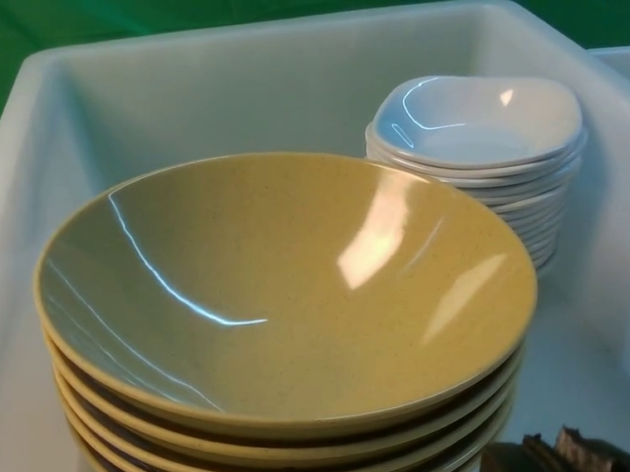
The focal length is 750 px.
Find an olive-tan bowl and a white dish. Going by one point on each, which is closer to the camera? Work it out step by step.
Olive-tan bowl: pixel (287, 293), depth ≈ 43.3 cm
White dish: pixel (453, 121), depth ≈ 51.4 cm
Depths: 43.3 < 51.4
Closer to the camera: olive-tan bowl
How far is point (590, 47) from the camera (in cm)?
69.5
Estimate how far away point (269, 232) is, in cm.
43.2
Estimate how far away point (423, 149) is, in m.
0.49
